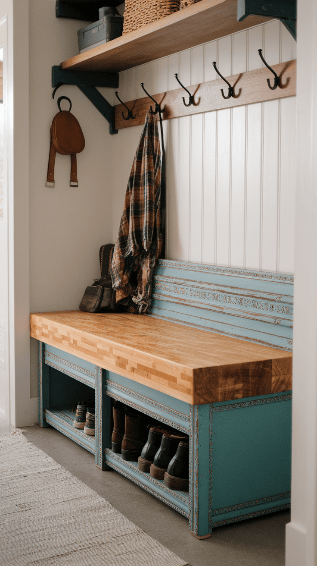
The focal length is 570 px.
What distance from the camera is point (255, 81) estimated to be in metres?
2.56

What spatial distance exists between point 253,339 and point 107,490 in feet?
3.09

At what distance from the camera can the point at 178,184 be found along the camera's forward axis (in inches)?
124

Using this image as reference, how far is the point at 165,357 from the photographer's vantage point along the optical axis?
2.25m

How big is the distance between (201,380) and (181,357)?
0.63ft

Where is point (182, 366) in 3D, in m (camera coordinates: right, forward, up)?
(0.09, 2.12, -0.31)

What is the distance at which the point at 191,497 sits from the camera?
2.16m

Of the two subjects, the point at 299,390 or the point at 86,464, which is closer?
the point at 299,390

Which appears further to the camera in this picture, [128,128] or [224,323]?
[128,128]

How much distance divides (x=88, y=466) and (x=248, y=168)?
64.8 inches

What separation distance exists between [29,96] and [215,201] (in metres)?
1.39

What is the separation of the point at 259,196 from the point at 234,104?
1.53ft

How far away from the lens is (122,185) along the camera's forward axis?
3.69 m

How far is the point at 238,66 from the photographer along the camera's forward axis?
2668mm

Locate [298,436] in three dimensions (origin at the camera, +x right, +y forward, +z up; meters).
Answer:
(0.45, 1.86, -0.50)

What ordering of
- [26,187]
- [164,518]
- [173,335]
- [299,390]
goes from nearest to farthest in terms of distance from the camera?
[299,390], [164,518], [173,335], [26,187]

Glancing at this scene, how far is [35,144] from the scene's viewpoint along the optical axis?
347 centimetres

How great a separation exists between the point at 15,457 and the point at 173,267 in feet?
4.23

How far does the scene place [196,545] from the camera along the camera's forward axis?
2.10 m

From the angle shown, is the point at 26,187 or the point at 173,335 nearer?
the point at 173,335

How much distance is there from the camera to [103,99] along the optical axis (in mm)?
3701

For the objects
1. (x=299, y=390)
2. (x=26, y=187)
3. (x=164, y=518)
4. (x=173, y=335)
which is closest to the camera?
(x=299, y=390)

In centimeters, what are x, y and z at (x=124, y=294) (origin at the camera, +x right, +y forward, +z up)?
(-20, 337, -7)
